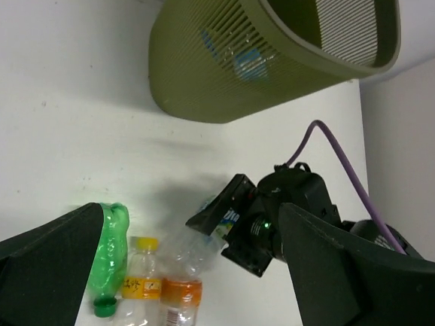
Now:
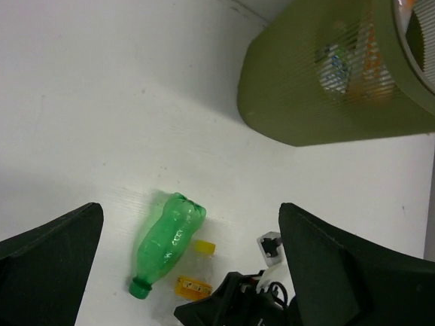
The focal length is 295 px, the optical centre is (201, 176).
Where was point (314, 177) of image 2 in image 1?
[248, 149]
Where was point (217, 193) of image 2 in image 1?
[151, 189]
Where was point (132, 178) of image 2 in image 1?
[54, 198]
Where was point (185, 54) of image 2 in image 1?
[82, 54]
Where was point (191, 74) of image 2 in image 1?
[94, 74]
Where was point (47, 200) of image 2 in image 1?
out of view
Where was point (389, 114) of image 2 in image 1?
[285, 79]
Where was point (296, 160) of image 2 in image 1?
[227, 137]
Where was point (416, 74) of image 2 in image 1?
[289, 38]
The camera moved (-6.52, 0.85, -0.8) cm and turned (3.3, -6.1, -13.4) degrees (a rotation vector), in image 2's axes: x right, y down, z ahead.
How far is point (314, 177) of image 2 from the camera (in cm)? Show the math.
Same point in image 1: (248, 149)
Lens distortion: small
Corrected for the turn = (248, 149) rotated by (-3.3, 6.1, 13.4) degrees = (284, 181)
Parallax in x = 284 - 314 = -30 px
Pixels from centre = 284 - 201 = 83 px
Depth = (focal length · move right - pixels from centre · move ahead) / parallax = (295 · (-6.52) - 83 · (-0.8)) / (-30) = (-1923.4 - (-66.4)) / (-30) = -1857 / (-30) = 61.9 cm
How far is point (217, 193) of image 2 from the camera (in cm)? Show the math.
Same point in image 1: (151, 189)
Lens distortion: small
Corrected for the turn = (151, 189) rotated by (-3.3, 6.1, 13.4) degrees = (179, 197)
Parallax in x = 179 - 217 = -38 px
Pixels from centre = 179 - 201 = -22 px
Depth = (focal length · move right - pixels from centre · move ahead) / parallax = (295 · (-6.52) - (-22) · (-0.8)) / (-38) = (-1923.4 - 17.6) / (-38) = -1941 / (-38) = 51.1 cm
